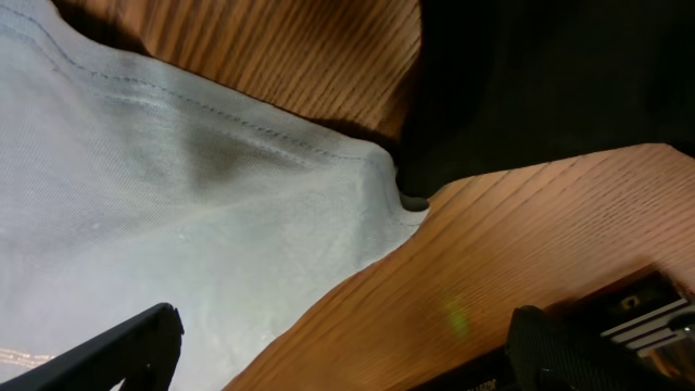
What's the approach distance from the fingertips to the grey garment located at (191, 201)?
63 mm

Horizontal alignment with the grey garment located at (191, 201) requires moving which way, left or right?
left

